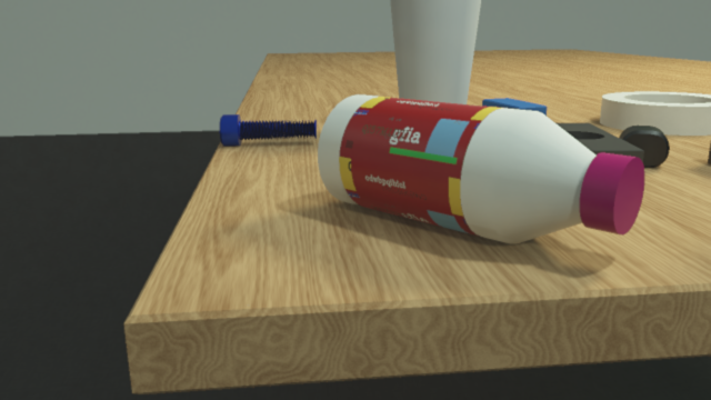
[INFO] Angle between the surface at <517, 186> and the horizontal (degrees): 84 degrees
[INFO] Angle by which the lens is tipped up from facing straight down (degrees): 74 degrees
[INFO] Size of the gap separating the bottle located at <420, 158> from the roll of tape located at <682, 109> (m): 0.289 m
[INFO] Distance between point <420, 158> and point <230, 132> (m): 0.246 m
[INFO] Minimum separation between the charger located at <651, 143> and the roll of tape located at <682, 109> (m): 0.102 m
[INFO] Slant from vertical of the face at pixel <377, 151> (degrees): 16 degrees
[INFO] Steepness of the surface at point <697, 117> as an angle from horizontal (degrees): 90 degrees
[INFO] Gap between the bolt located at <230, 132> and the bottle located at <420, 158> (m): 0.146 m
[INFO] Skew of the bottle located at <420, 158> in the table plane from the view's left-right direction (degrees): 43 degrees
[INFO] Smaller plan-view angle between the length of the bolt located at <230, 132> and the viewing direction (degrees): 88 degrees
